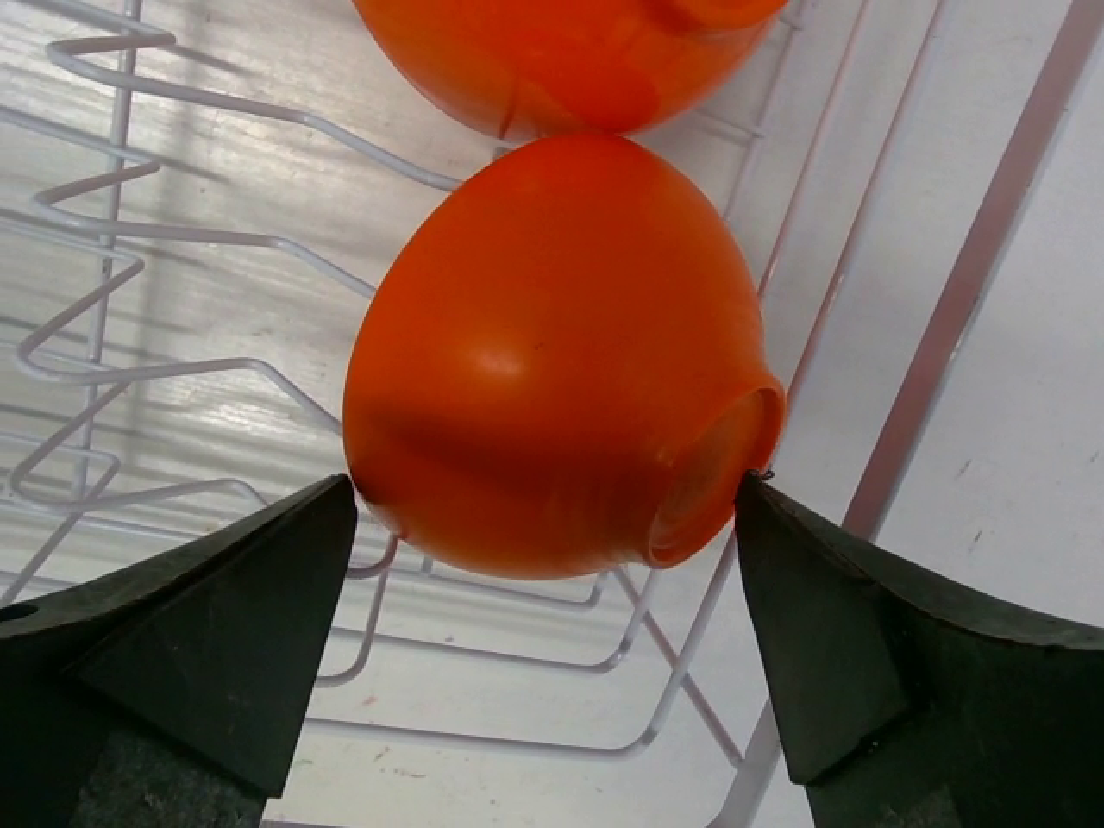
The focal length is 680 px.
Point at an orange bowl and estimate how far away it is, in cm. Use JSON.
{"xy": [564, 401], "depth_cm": 12.2}
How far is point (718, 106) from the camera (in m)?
0.220
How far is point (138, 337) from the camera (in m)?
0.214
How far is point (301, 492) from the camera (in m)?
0.131
